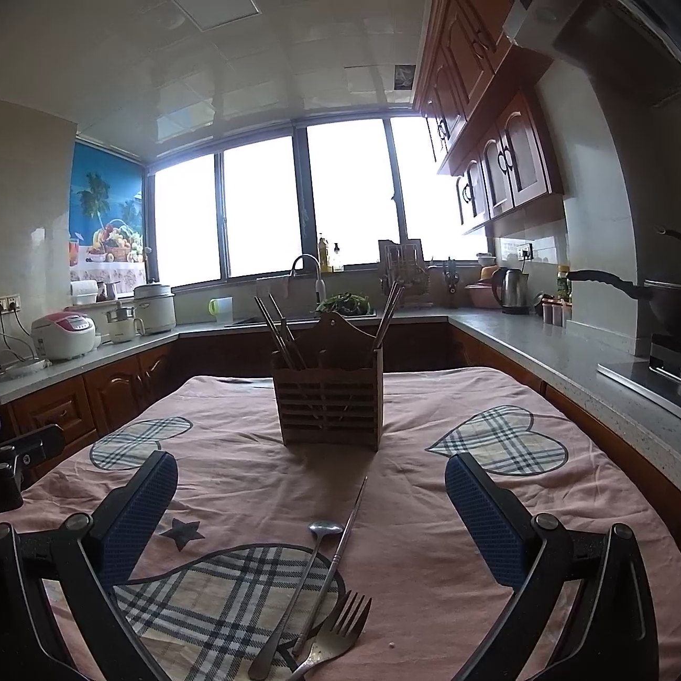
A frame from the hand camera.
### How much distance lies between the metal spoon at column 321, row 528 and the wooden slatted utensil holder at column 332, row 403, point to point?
18.4 cm.

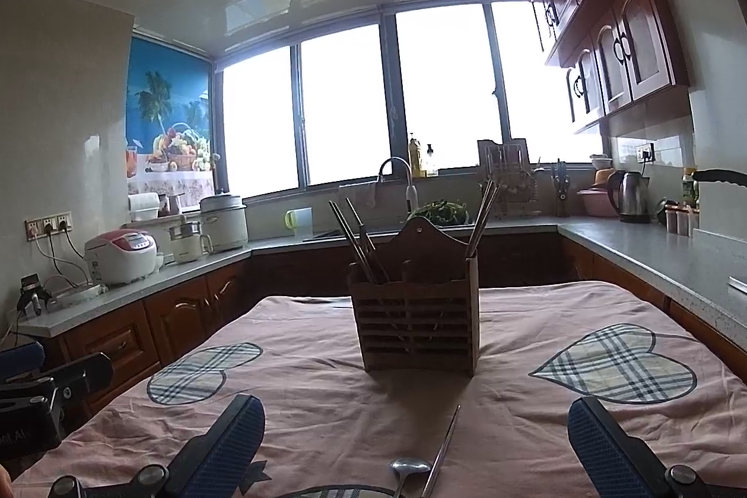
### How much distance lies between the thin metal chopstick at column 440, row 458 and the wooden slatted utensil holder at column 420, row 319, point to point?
17.9 cm.

